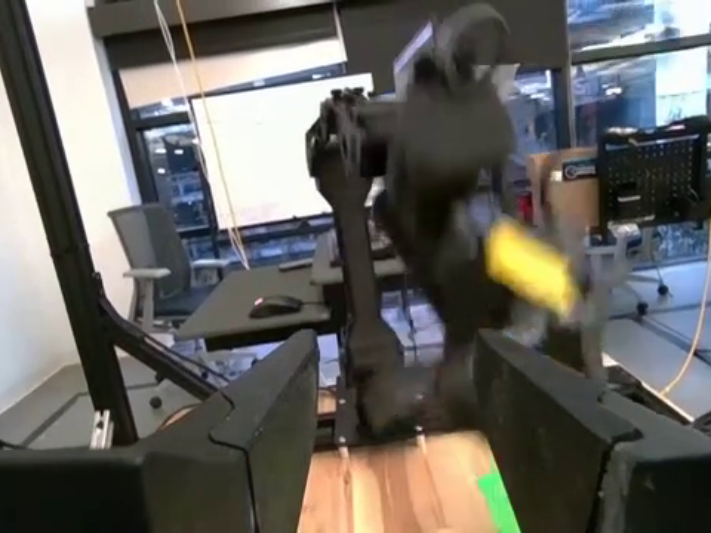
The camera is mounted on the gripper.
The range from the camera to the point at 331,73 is 10.8 ft.
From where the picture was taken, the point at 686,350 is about 8.2 ft away.
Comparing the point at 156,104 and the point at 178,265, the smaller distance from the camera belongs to the point at 178,265.
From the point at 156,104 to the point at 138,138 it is 0.9 ft.
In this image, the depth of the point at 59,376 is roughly 11.4 ft.
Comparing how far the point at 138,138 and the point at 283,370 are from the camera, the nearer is the point at 283,370.
